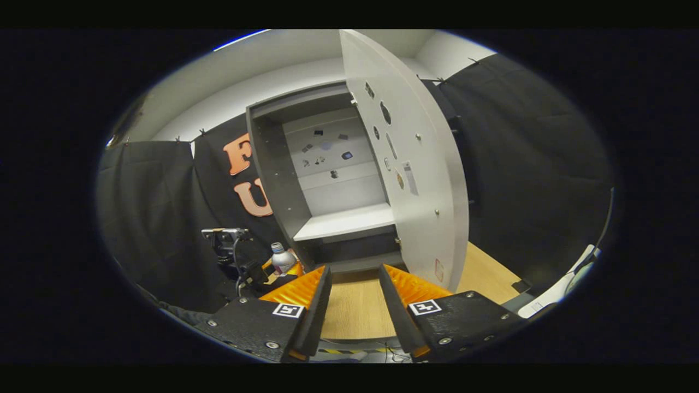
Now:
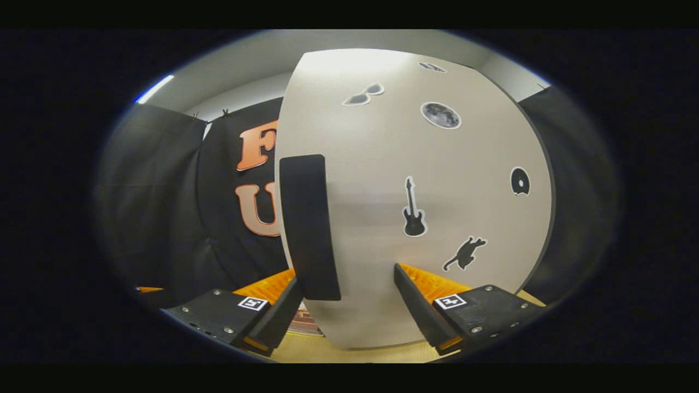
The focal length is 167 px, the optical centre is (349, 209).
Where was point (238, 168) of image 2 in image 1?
[231, 173]
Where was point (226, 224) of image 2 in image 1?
[233, 215]
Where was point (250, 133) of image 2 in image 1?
[230, 146]
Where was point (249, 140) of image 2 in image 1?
[231, 151]
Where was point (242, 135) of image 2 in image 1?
[225, 149]
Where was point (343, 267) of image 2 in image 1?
[282, 200]
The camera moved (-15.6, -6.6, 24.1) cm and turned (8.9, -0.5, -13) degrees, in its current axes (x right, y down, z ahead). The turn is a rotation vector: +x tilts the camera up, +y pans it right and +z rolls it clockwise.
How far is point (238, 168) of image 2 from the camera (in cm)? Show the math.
Match in image 1: (231, 173)
Lens distortion: too large to triangulate
Estimated depth ≈ 52.8 cm
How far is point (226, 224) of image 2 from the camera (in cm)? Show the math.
Match in image 1: (233, 215)
Lens distortion: too large to triangulate
Estimated depth ≈ 54.6 cm
